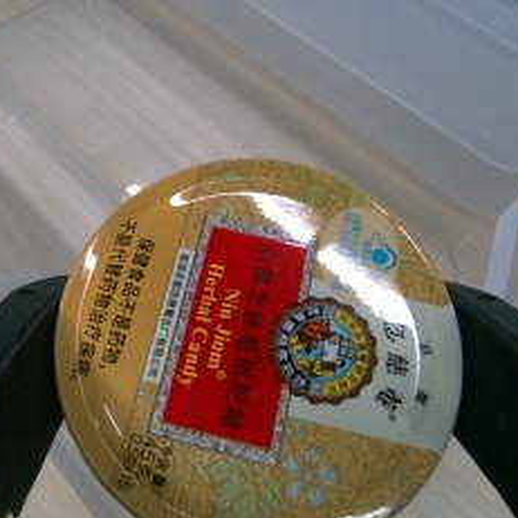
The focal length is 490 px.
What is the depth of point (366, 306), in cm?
7.2
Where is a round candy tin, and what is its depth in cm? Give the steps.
Pixel: (261, 339)
Opposite edges: (57, 347), (458, 347)
Span in pixels = 458 - 57 = 401 px
Real span ≈ 6.0 cm
Distance = focal length * real span / span in pixels = 490 * 6.0 / 401 = 7.3 cm
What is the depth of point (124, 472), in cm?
6.5
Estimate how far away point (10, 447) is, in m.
0.068
